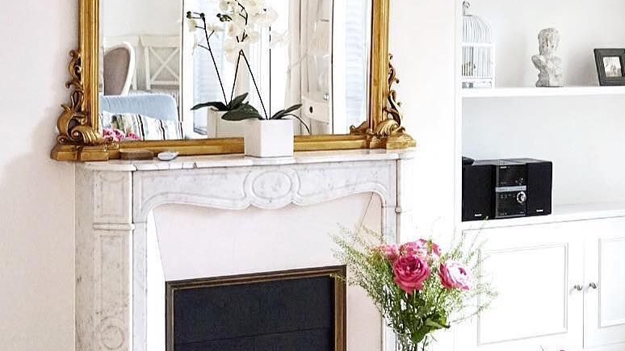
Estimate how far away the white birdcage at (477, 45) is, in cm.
513.7
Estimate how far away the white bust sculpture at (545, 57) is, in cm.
534.4
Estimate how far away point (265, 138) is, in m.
4.355
